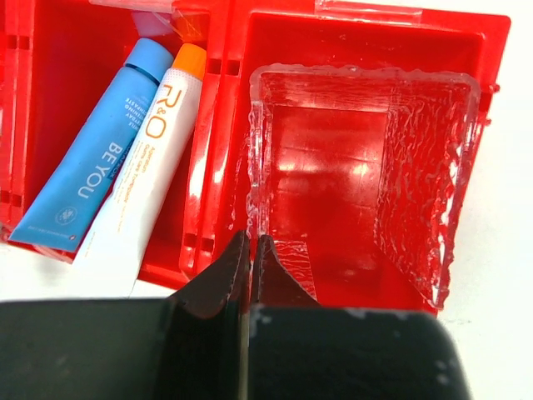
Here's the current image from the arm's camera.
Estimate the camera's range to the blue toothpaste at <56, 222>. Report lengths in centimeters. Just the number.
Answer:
20.6
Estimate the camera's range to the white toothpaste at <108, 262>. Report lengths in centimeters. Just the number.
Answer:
21.7
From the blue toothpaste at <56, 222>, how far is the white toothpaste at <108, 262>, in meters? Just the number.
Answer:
0.041
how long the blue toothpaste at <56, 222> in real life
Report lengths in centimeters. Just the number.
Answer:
15.0
